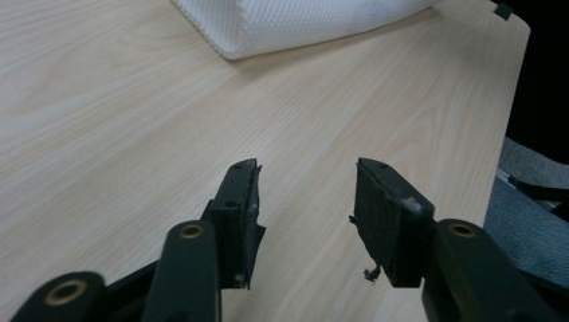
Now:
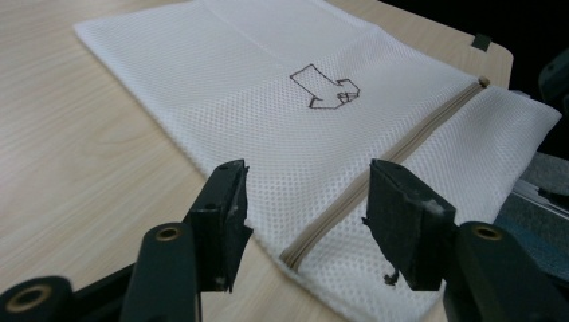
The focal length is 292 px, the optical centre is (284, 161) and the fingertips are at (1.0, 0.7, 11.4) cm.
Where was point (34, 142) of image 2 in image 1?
[66, 23]
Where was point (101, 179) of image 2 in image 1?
[141, 69]
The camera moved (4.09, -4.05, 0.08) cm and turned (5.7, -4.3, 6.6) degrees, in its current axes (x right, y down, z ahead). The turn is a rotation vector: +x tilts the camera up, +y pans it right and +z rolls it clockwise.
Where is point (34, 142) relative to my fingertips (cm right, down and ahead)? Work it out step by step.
Same point in image 1: (66, 23)
Lens distortion: small
With the camera's turn undone = (66, 23) rotated by (-5.7, 4.3, -6.6) degrees = (94, 85)
Parallax in x = 94 - 34 = 60 px
Pixels from centre = 94 - 284 = -190 px
Depth = (focal length · move right - pixels from centre · move ahead) / parallax = (292 · 4.09 - (-190) · 0.08) / 60 = (1194.28 - (-15.2)) / 60 = 1209.48 / 60 = 20.2 cm
Right of the camera ≈ -17.5 cm
Down from the camera ≈ -1.3 cm
From the fingertips = (right, down, depth) - fingertips = (-17.5, -1.3, 20.2) - (1.0, 0.7, 11.4) = (-18.5, -2.0, 8.8) cm
Between the fingers? no
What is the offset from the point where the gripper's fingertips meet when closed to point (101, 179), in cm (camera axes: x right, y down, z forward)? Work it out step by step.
Same point in image 1: (141, 69)
Lens distortion: small
With the camera's turn undone = (141, 69) rotated by (-5.7, 4.3, -6.6) degrees = (163, 117)
Parallax in x = 163 - 101 = 62 px
Pixels from centre = 163 - 284 = -121 px
Depth = (focal length · move right - pixels from centre · move ahead) / parallax = (292 · 4.09 - (-121) · 0.08) / 62 = (1194.28 - (-9.68)) / 62 = 1203.96 / 62 = 19.4 cm
Right of the camera = (x - centre x) · depth / focal length = (101 - 284) · 19.4 / 292 = -12.2 cm
Down from the camera = (y - centre y) · depth / focal length = (179 - 161) · 19.4 / 292 = 1.2 cm
From the fingertips = (right, down, depth) - fingertips = (-12.2, 1.2, 19.4) - (1.0, 0.7, 11.4) = (-13.2, 0.5, 8.0) cm
Between the fingers? no
